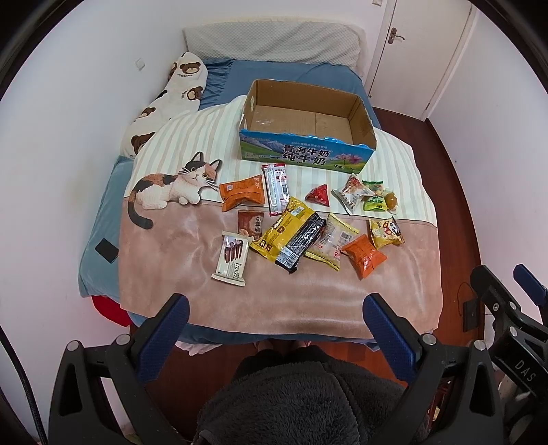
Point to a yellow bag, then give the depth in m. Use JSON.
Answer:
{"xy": [282, 230], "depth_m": 0.509}

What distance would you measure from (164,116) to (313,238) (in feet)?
3.924

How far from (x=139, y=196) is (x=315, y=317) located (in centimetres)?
56.3

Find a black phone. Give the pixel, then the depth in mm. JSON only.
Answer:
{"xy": [106, 251], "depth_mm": 739}

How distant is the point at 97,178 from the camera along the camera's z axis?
30.77 inches

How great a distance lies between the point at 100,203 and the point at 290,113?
1.022 m

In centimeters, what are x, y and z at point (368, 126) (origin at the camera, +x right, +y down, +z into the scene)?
(27.1, -28.9, 50.8)

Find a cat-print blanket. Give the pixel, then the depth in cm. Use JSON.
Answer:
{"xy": [192, 260], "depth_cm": 49.7}

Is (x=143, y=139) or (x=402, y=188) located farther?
(x=143, y=139)

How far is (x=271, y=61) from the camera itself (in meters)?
1.409

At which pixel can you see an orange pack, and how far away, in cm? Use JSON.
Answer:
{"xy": [242, 192], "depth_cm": 52.5}

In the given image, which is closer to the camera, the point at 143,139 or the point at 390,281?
the point at 390,281

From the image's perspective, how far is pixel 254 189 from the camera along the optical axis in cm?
53.2

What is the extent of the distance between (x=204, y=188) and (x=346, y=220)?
38.9 cm

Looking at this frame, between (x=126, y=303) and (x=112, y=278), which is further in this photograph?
(x=112, y=278)

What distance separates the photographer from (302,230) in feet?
1.655

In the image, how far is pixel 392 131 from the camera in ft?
5.663

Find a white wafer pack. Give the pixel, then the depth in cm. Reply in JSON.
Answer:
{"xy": [231, 254], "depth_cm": 49.3}

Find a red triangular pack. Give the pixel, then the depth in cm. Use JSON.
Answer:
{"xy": [319, 196], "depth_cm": 52.7}

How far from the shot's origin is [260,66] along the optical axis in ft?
4.453

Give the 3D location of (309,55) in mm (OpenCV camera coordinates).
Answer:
(310, -1497, 1362)

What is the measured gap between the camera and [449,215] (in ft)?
4.698

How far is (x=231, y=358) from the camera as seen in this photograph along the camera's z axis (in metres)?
1.020
